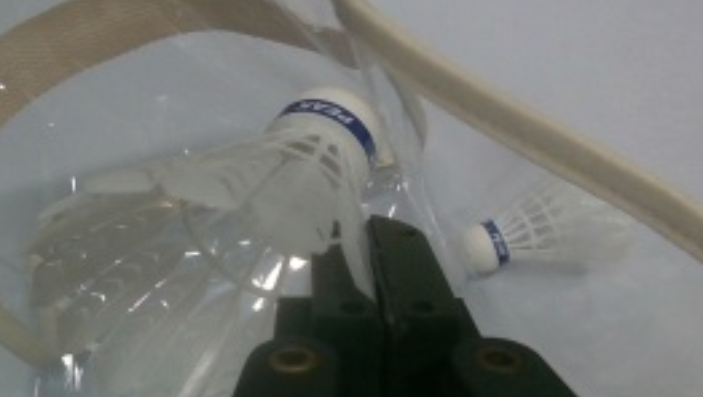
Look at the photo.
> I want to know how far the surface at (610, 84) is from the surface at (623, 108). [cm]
1.8 cm
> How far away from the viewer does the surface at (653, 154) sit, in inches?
15.0 in
